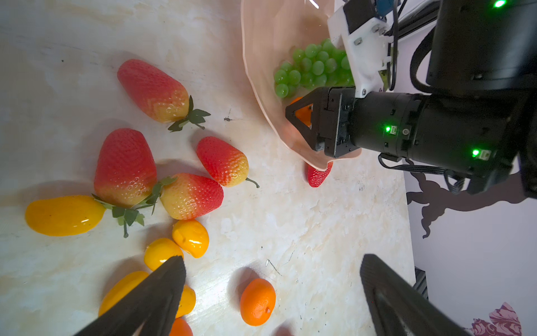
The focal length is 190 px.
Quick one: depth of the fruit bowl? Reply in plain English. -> Around 271 mm.
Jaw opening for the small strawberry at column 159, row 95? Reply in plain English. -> I'd estimate 37 mm.
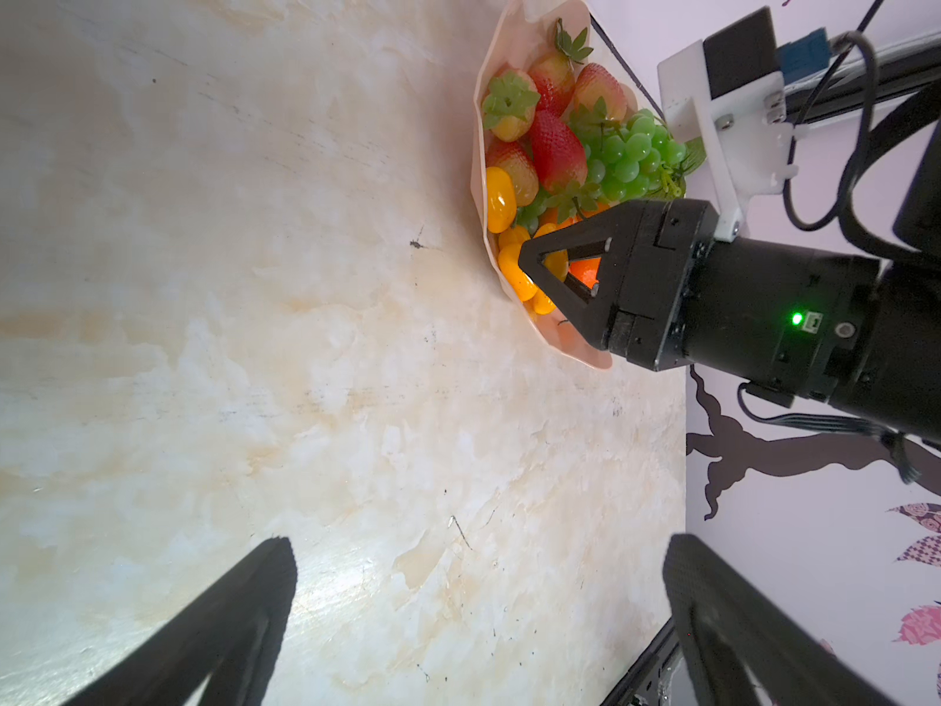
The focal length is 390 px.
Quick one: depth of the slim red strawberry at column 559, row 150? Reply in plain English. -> Around 274 mm.
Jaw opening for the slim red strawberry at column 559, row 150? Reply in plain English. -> I'd estimate 33 mm.
